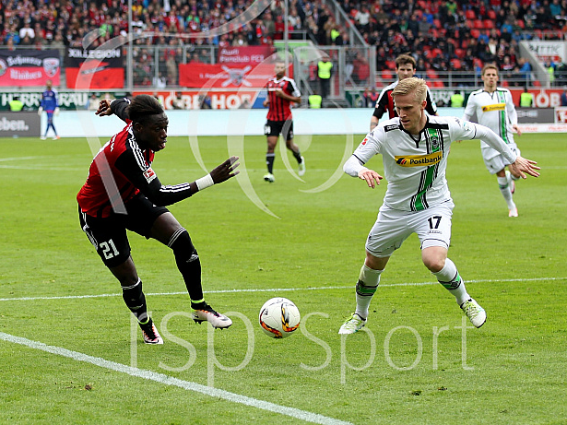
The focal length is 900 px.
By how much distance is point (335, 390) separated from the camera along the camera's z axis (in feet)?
17.8

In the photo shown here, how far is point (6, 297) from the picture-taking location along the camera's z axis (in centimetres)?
848

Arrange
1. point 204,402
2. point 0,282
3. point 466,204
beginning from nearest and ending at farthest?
point 204,402 → point 0,282 → point 466,204

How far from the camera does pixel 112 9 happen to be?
43.6m

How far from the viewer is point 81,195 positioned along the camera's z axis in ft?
22.5

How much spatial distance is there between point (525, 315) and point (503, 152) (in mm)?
1454

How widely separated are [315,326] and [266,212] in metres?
8.14

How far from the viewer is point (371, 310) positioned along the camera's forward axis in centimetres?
788

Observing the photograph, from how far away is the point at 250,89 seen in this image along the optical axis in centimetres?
4196

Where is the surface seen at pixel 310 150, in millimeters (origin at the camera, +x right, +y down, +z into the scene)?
(870, -2010, 29364)

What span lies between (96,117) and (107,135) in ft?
2.89

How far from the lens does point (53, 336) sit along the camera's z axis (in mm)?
6945

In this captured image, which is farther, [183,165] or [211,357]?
[183,165]

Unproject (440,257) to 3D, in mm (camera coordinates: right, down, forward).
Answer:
(1148, 331, 6611)

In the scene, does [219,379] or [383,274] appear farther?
[383,274]

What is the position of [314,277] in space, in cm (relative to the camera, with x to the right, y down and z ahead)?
(33, 69, 948)

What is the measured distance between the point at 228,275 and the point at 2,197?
9.21 m

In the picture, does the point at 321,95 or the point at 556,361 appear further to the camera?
the point at 321,95

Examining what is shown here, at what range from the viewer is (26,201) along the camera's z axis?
16884 millimetres

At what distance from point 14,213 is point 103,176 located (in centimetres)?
903

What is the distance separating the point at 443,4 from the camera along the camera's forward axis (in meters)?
51.2

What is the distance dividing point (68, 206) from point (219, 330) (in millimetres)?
9478

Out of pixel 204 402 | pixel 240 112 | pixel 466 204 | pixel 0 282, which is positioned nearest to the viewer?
pixel 204 402
